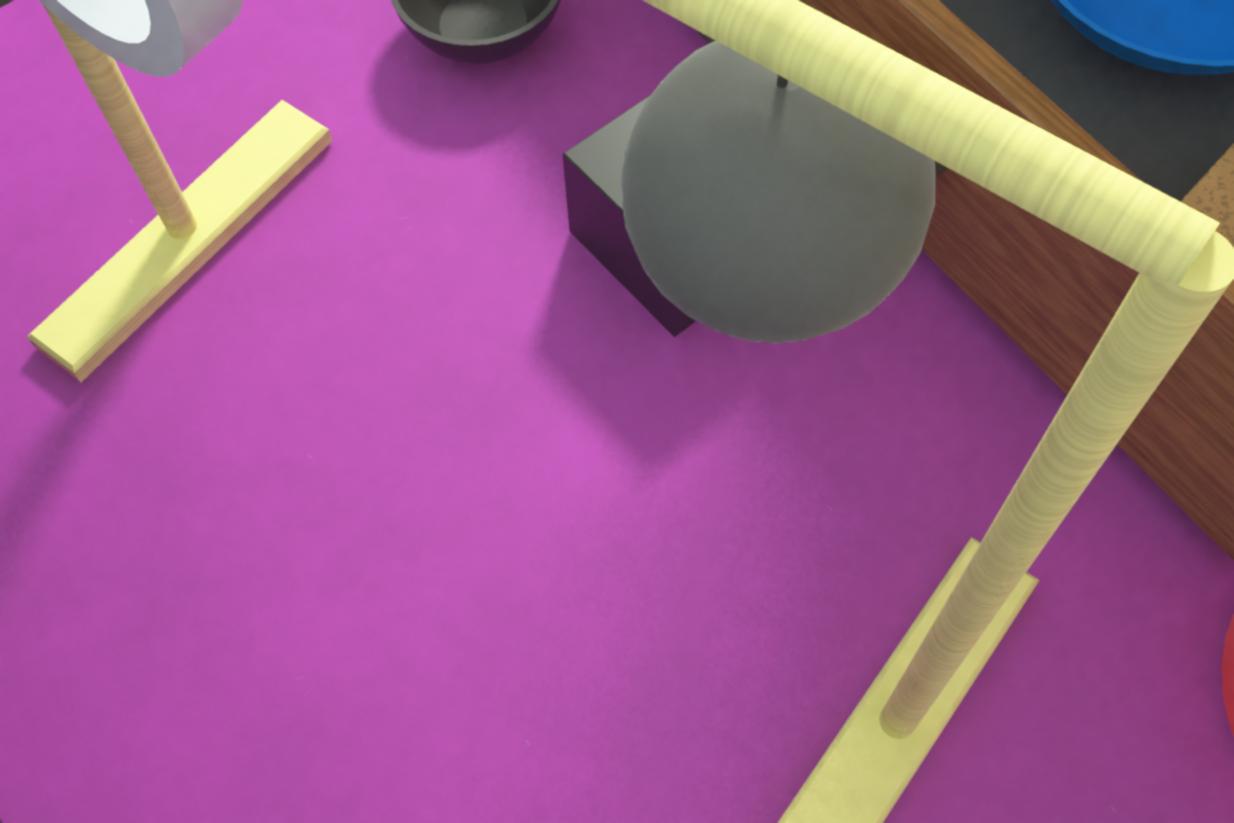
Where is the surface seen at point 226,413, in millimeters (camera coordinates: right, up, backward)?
(-166, -1, -579)

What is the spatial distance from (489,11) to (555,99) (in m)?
0.063

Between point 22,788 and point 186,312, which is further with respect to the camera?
point 186,312

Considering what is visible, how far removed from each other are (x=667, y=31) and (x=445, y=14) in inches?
4.32

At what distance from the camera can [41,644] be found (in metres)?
0.535

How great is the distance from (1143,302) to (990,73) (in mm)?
276

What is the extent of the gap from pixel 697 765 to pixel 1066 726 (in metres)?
0.139

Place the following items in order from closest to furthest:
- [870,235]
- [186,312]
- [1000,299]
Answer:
[870,235], [1000,299], [186,312]

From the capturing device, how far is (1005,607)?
1.710ft

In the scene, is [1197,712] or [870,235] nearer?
[870,235]

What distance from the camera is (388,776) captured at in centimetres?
50.9

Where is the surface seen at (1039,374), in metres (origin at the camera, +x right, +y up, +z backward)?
(0.180, 0.016, -0.580)

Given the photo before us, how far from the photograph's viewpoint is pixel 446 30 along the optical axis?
66.9 cm

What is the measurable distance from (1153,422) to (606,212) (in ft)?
0.756

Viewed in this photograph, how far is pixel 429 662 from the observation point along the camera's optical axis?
528 mm

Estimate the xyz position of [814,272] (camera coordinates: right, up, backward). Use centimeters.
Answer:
(3.9, 2.7, -26.8)

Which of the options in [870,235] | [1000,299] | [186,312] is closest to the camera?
[870,235]

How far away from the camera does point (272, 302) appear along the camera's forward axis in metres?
0.604

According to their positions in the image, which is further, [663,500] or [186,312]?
[186,312]

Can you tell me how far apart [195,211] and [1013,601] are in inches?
15.30

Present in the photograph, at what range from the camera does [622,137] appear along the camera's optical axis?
1.868ft

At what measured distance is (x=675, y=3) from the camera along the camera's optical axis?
25.5 centimetres

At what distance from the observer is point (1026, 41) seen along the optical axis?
25.25 inches
